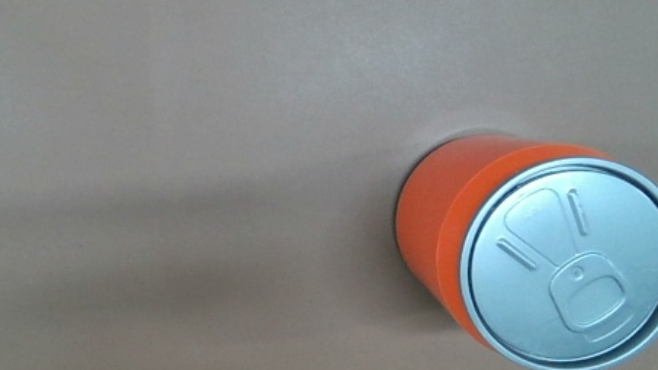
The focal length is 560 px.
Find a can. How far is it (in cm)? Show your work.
Pixel: (551, 248)
Edges: (487, 346), (592, 149)
Apparent size = √((592 - 487)² + (346 - 149)²) = 223 px
Actual size ≈ 16.8 cm
Distance = focal length × actual size / apparent size = 560 × 16.8 / 223 = 42.2 cm
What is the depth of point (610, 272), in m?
0.42
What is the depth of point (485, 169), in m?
0.45
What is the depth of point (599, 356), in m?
0.43
